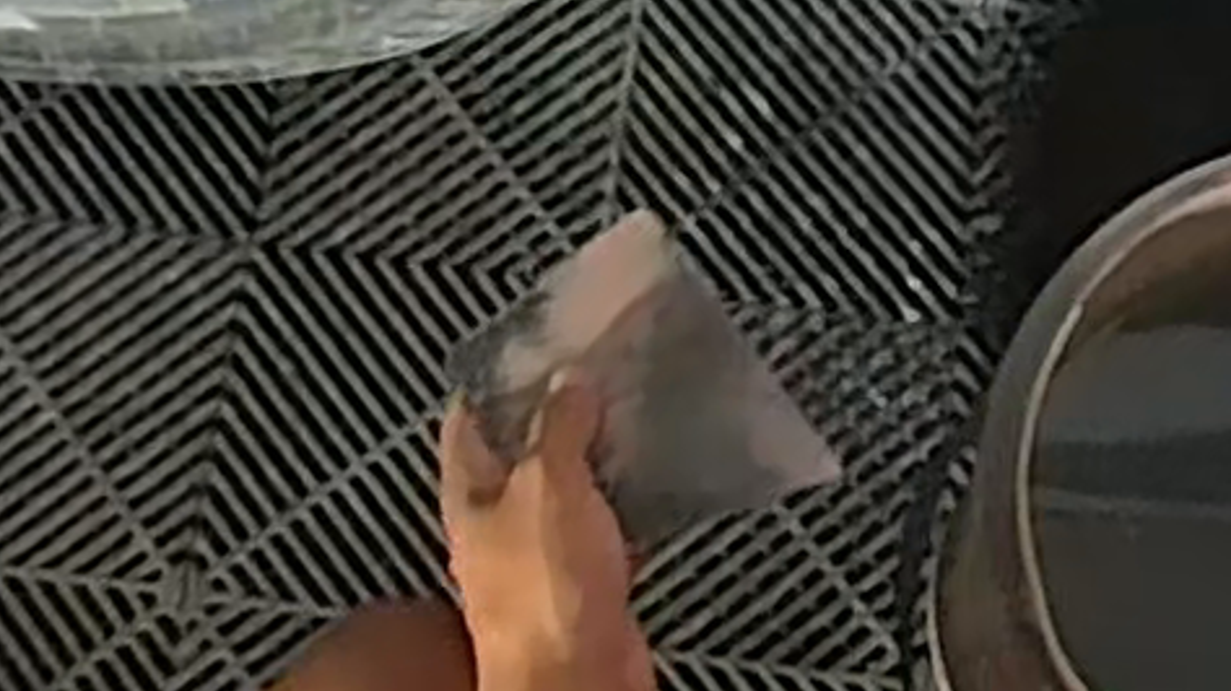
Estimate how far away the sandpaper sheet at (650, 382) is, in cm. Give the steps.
Opposite edges: (567, 256), (753, 514)
Real span ≈ 11.8 cm
Span in the image = √((753 − 567)² + (514 − 256)²) = 318 px
Focal length ≈ 1780 px
Distance from the camera = focal length × real span ÷ span in the image = 1780 × 11.8 ÷ 318 = 66.1 cm
